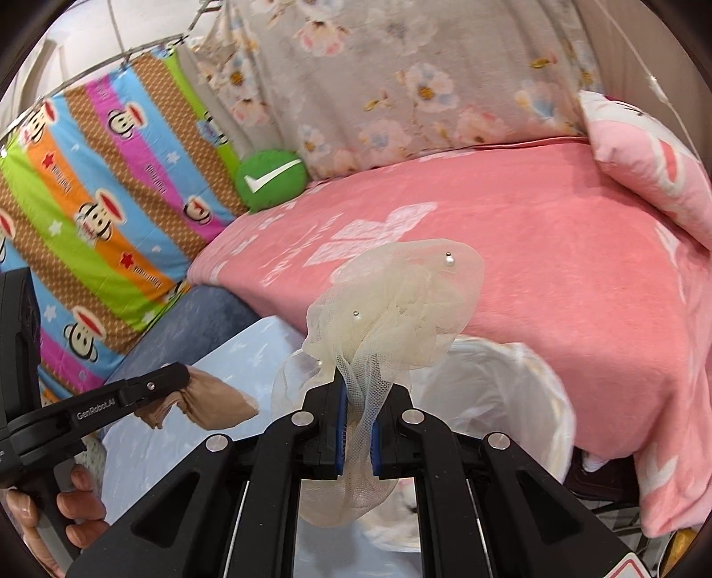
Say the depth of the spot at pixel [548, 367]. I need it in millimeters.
229 millimeters.
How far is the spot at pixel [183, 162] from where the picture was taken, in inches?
37 inches.
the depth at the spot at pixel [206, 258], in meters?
1.02 meters.
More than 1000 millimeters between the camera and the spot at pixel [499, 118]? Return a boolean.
False
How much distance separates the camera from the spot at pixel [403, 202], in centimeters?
63 centimeters.
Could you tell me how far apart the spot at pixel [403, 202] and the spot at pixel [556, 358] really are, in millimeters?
502 millimeters.
